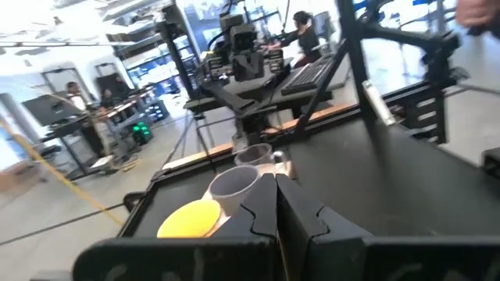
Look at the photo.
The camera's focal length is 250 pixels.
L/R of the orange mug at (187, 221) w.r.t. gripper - left
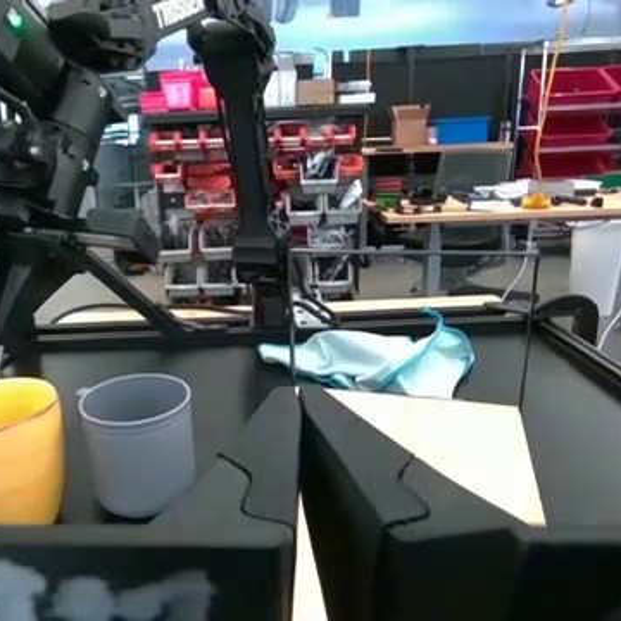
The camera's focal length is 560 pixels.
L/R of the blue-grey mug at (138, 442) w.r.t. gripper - left
